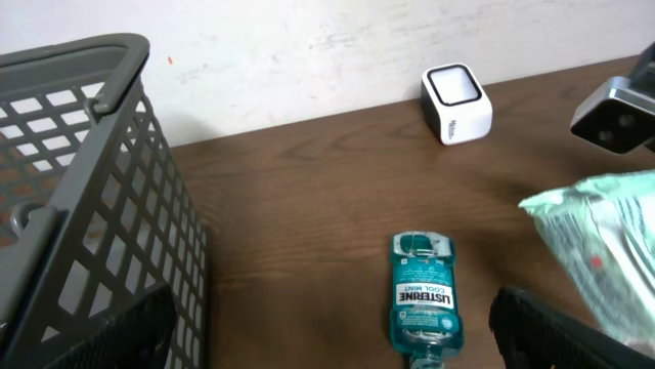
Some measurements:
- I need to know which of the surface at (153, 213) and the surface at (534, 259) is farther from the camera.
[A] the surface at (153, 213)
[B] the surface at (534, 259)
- [B] the surface at (534, 259)
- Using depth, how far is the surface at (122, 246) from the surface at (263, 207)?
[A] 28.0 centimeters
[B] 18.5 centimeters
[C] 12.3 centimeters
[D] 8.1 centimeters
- [A] 28.0 centimeters
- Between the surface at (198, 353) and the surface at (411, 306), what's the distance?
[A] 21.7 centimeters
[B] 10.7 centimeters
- [A] 21.7 centimeters
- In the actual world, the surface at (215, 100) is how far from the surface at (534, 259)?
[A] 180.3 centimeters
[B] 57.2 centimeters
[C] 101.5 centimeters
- [B] 57.2 centimeters
